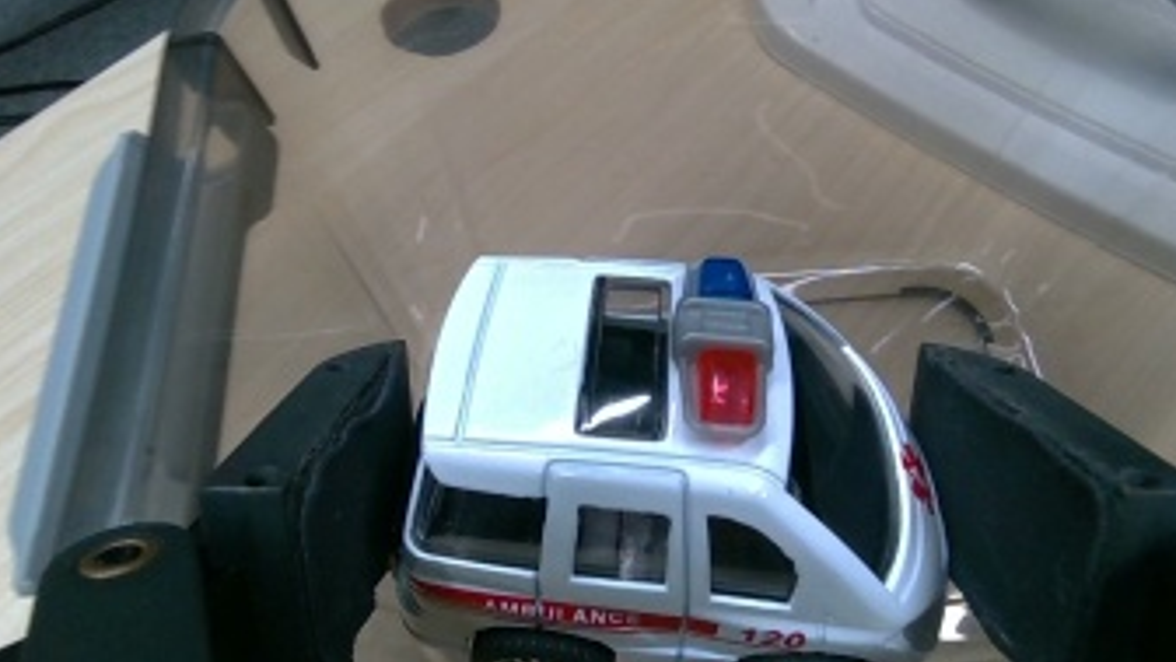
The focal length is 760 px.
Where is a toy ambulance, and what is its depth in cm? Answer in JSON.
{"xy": [673, 534], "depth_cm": 7.9}
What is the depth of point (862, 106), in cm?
29.3
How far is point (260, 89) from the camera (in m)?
0.15
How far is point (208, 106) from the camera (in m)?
0.13
